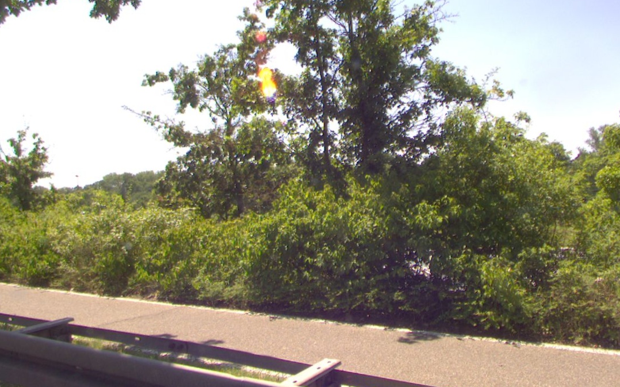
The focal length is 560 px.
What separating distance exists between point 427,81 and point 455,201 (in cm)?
344

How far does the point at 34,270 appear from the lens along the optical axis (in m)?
9.94

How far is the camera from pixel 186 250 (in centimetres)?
848

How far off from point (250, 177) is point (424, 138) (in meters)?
8.01

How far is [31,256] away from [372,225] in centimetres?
739

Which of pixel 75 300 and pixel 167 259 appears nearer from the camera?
pixel 75 300

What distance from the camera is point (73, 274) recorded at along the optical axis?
953 centimetres

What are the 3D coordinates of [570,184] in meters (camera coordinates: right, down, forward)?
(2.91, -0.10, 6.36)

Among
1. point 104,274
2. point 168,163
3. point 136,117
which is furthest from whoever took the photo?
point 136,117

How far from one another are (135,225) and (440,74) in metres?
5.71

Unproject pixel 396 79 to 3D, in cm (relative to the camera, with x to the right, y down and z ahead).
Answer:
(131, -166, 861)

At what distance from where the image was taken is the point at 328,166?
9427mm

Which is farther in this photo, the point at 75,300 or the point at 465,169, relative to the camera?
the point at 75,300

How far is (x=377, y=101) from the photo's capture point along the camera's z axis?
361 inches

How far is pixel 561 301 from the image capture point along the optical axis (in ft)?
17.8

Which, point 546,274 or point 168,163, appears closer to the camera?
point 546,274

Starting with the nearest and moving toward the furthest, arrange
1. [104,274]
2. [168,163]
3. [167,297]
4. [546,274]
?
[546,274] → [167,297] → [104,274] → [168,163]

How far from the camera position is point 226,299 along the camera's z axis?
7513 mm

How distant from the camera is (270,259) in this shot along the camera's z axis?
24.0 ft

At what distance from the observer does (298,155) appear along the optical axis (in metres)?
10.2

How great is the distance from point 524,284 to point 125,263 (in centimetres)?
601

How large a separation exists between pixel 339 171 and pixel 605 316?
18.1 feet

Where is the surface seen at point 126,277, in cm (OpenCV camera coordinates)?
(-301, 132, 920)
